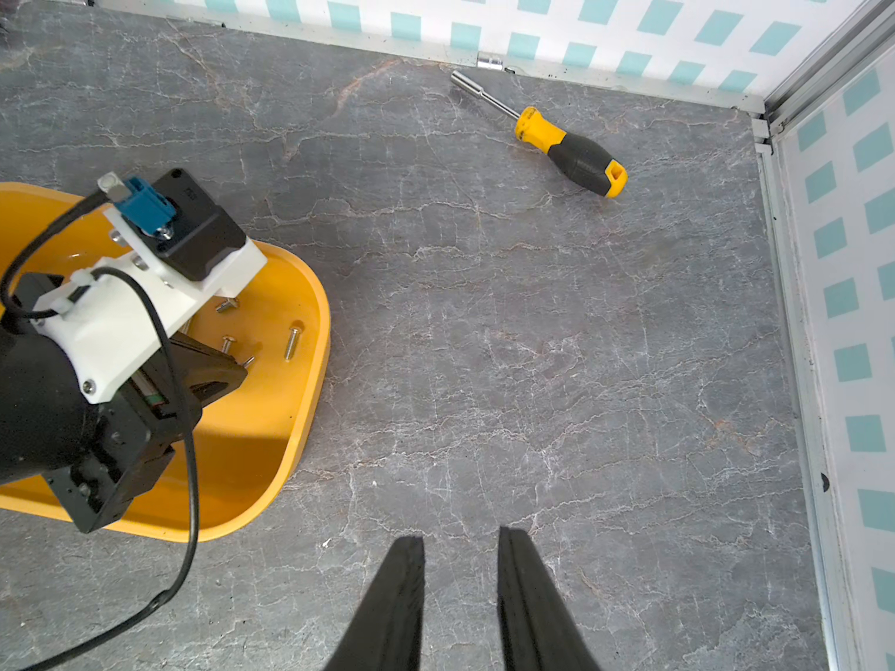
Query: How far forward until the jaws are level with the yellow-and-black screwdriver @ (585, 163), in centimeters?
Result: Around 31.7 cm to go.
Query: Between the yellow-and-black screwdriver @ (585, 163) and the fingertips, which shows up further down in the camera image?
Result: In the camera image, the fingertips appear further down.
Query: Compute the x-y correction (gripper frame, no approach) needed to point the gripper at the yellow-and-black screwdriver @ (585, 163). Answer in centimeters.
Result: Move the gripper 10.6 cm right and 6.4 cm up.
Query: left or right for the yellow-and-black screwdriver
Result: It's right for the yellow-and-black screwdriver.
